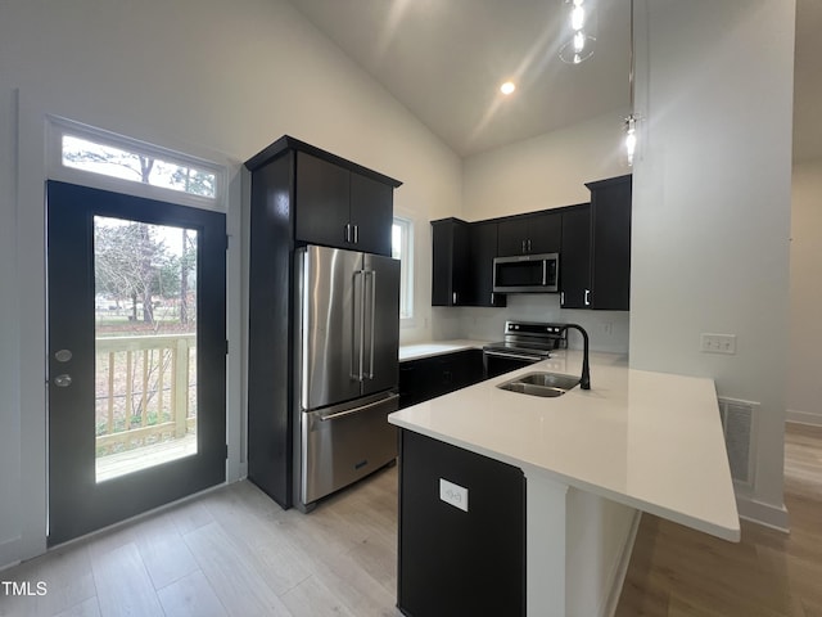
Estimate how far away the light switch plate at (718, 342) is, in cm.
219.8
